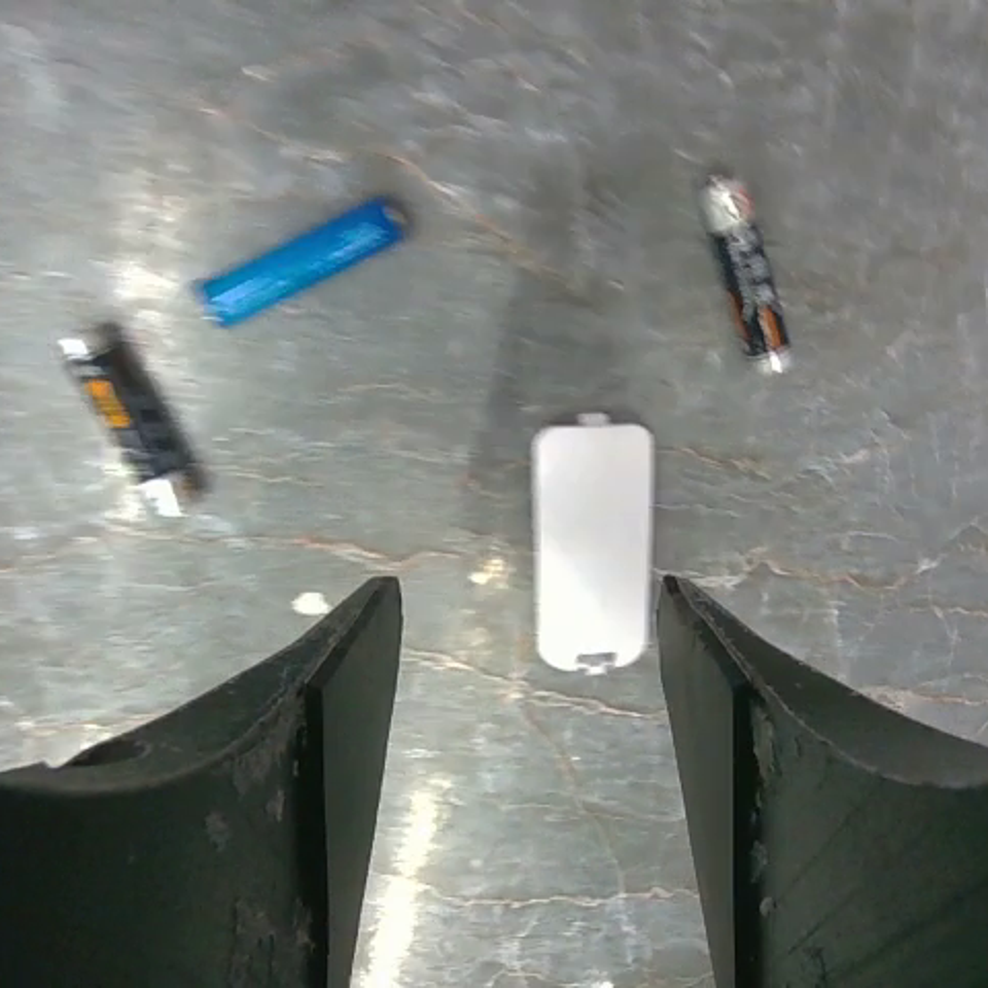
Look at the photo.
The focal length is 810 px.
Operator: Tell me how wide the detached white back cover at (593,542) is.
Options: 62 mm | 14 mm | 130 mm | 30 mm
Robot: 30 mm
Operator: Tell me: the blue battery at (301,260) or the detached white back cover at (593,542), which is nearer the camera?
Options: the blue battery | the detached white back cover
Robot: the blue battery
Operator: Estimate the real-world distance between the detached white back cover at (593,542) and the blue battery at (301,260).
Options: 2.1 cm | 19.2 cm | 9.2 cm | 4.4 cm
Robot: 9.2 cm
